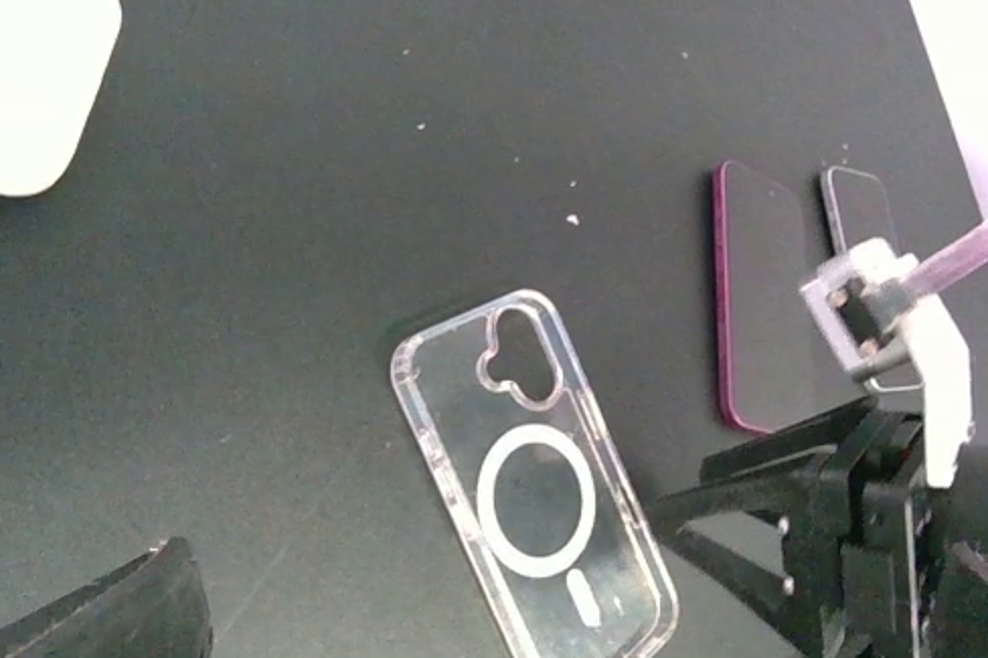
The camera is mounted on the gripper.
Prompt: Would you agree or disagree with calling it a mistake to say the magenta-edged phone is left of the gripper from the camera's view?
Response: agree

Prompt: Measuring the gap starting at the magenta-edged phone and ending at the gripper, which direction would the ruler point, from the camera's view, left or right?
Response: left

